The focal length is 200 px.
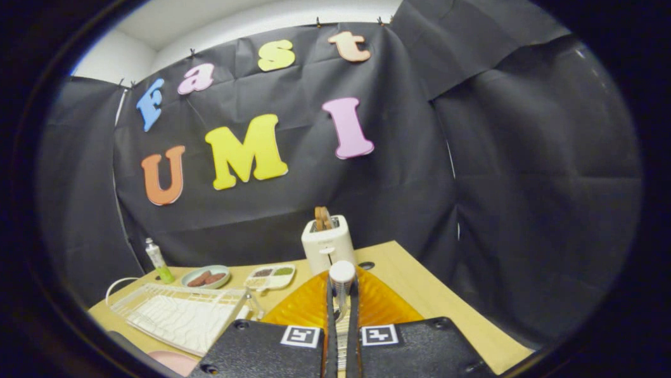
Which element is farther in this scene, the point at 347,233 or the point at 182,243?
the point at 182,243

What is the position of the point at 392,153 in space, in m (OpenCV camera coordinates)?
(0.236, -0.171, 0.815)

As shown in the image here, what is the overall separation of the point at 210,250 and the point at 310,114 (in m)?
0.795

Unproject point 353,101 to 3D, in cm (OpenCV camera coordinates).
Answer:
(7.3, -43.1, 79.8)

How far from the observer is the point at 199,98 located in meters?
0.725

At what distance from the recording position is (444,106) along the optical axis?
0.712 metres

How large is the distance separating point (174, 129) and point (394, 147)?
1.041 m

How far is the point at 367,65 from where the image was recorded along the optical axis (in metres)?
0.792

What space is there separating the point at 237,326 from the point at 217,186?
0.826 m

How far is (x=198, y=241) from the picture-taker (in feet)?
2.375

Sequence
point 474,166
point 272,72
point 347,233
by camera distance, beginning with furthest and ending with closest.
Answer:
1. point 272,72
2. point 474,166
3. point 347,233

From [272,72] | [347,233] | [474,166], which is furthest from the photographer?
[272,72]

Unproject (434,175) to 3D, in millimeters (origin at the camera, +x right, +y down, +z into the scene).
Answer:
(419, -67, 789)

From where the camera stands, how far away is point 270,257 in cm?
75.5

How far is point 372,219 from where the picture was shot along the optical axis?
0.809 m

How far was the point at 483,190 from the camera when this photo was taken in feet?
2.048

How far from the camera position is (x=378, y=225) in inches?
31.82

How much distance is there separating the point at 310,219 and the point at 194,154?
61.1cm

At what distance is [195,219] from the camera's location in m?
0.727

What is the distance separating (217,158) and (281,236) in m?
0.459

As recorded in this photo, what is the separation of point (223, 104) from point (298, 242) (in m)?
0.771

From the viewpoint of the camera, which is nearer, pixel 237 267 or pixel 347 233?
pixel 347 233
